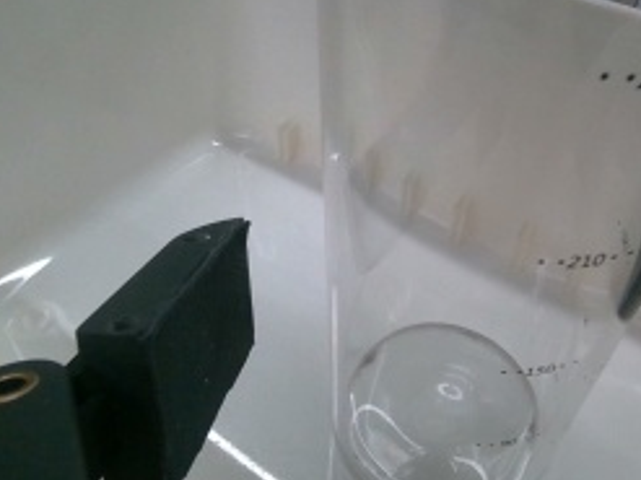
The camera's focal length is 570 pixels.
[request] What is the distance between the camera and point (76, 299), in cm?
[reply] 18.5 centimetres
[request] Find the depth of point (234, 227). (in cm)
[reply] 9.0 centimetres
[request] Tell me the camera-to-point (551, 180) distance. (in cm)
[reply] 6.4 centimetres
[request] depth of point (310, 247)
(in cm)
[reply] 19.7 centimetres
